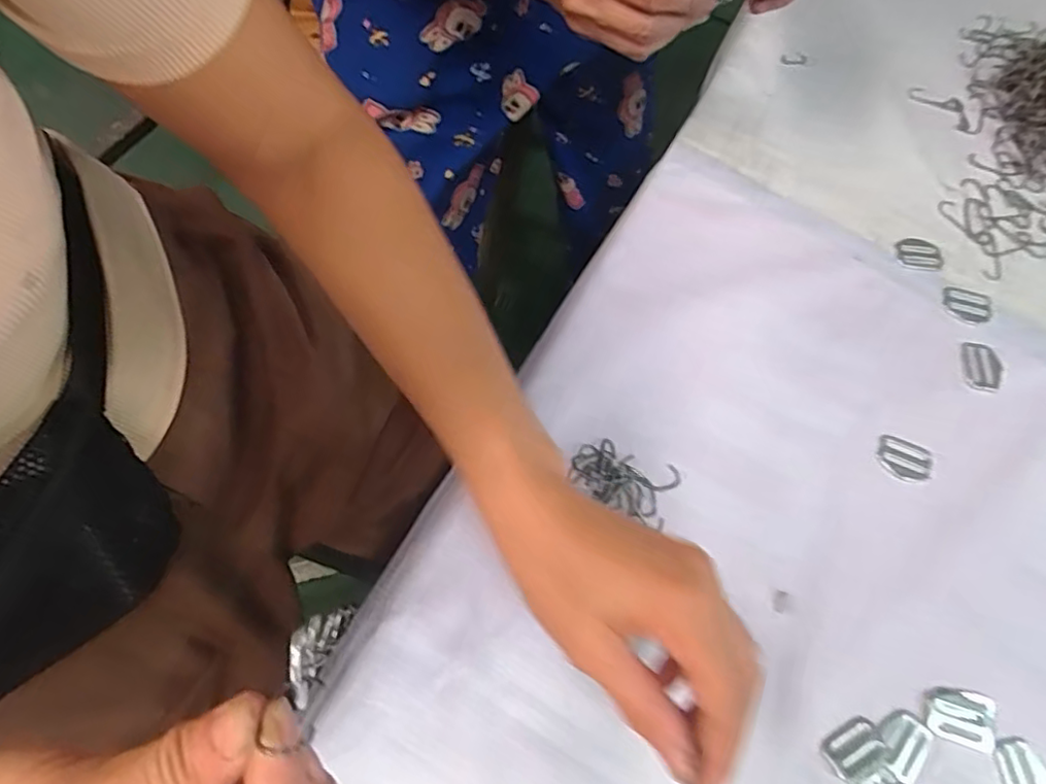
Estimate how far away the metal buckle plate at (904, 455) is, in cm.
38.3
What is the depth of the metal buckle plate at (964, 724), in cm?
33.5
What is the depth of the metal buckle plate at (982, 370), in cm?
40.5
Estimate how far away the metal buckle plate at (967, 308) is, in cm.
42.0
